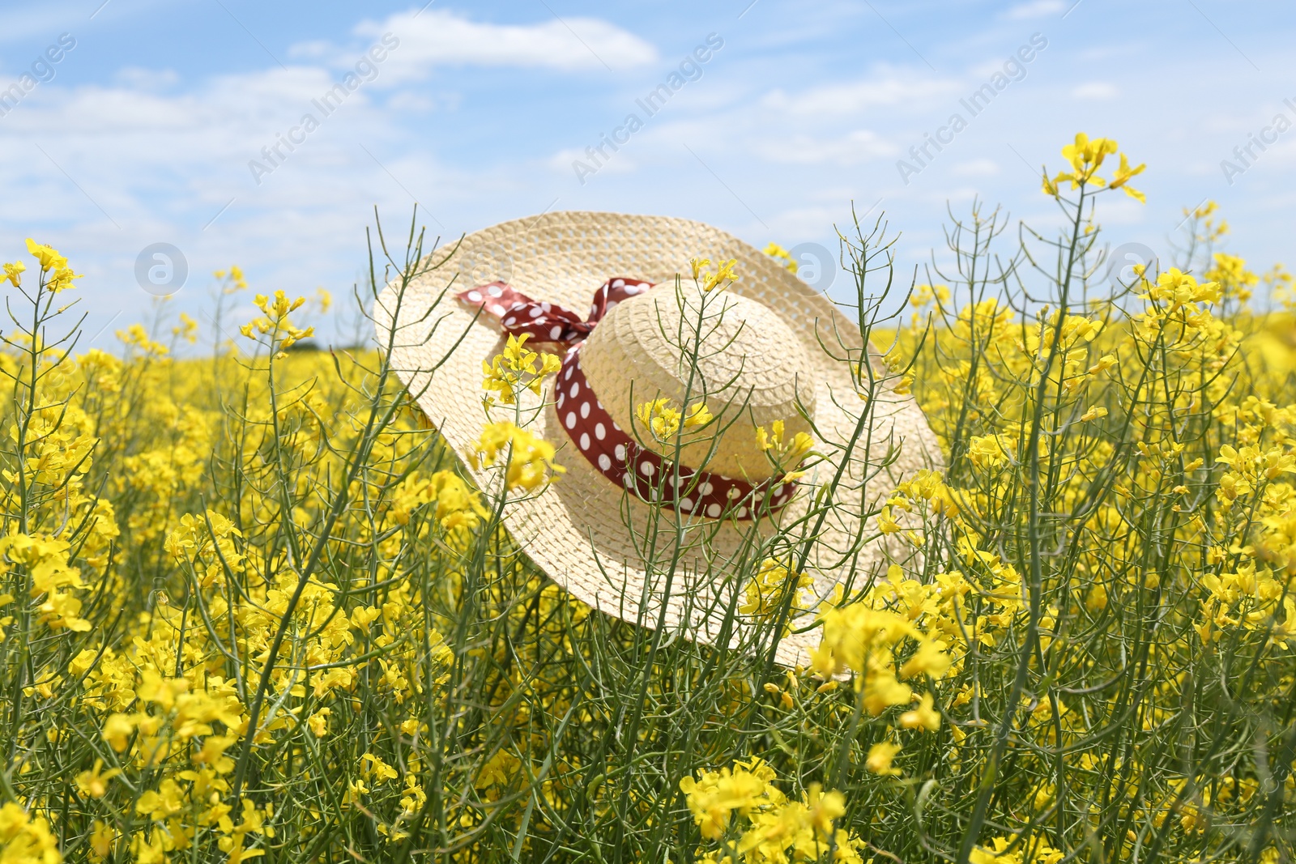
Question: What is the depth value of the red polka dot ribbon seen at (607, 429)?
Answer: 83.0 cm.

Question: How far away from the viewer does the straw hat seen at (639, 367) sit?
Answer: 80.9 cm.

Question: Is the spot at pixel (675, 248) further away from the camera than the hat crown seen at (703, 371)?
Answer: Yes.

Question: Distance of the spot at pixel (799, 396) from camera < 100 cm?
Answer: Yes.

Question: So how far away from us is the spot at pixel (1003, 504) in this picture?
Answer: 70.6 cm.

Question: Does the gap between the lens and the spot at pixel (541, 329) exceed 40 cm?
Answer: Yes.

